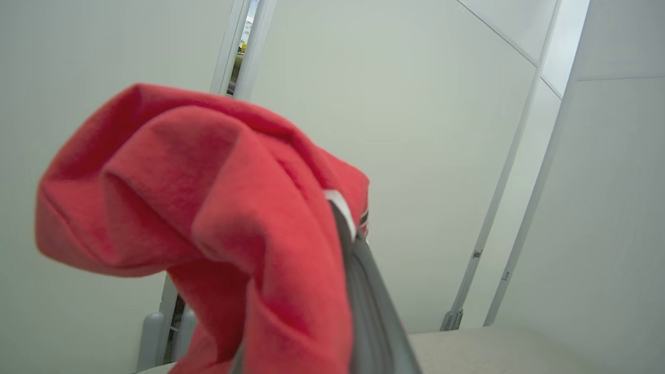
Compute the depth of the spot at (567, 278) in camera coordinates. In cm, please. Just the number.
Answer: 72.6
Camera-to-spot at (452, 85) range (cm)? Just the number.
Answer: 81.0
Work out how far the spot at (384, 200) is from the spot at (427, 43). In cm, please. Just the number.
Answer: 46.7
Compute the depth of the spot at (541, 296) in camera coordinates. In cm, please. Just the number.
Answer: 76.9
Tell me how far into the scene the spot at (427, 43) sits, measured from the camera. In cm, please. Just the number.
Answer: 72.4
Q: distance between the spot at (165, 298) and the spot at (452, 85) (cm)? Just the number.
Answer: 97.8
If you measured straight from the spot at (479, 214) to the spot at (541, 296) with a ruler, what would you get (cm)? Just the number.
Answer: 35.7
